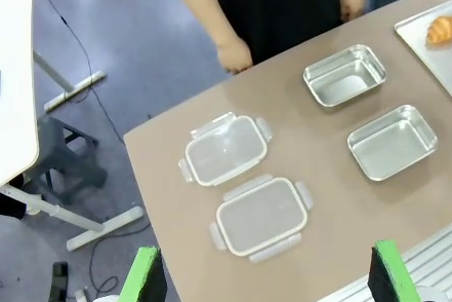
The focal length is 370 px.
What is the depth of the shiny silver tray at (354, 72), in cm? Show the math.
Real size ≈ 18.9 cm
Opposite edges: (311, 92), (377, 59)
Size in the image = √((377 - 311)² + (92 - 59)²) = 74 px
Depth = focal length × real size / size in the image = 370 × 18.9 / 74 = 94.5 cm
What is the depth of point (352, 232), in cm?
77.4
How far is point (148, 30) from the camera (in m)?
2.34
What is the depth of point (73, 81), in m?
2.28
